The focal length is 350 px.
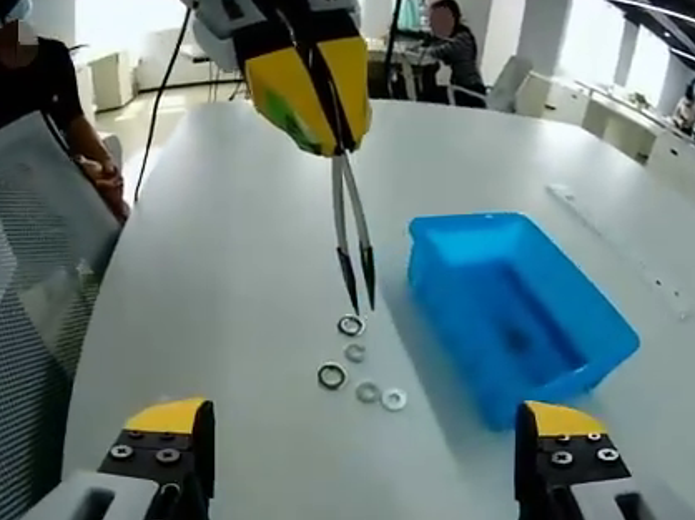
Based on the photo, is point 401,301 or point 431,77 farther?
point 431,77

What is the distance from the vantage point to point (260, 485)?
0.503 feet

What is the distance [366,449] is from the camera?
0.578 feet

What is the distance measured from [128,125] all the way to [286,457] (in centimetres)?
350.0

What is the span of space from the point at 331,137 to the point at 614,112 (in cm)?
330.5

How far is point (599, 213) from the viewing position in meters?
0.432

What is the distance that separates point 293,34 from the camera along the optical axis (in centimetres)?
13.2

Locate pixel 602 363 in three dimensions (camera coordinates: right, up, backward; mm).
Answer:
(151, -64, -163)

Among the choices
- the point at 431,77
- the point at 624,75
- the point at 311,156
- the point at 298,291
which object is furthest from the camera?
the point at 624,75

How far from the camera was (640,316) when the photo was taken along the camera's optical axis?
0.870ft

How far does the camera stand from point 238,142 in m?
0.504

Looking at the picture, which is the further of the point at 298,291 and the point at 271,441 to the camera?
the point at 298,291

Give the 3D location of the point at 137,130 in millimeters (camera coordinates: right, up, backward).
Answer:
(-1879, 1120, -2558)

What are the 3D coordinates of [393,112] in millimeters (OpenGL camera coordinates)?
(95, 316, -700)

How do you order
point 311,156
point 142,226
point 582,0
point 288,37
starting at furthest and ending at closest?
1. point 582,0
2. point 311,156
3. point 142,226
4. point 288,37

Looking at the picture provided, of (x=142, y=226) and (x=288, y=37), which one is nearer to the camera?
(x=288, y=37)

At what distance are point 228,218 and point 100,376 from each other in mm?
202

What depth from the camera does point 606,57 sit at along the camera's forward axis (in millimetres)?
3424

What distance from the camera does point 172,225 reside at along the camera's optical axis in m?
0.324

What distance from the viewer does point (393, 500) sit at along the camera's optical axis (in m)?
0.152

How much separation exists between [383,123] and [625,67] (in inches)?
226.88

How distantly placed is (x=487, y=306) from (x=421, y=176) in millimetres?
234

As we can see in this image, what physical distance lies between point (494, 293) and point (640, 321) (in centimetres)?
17.3
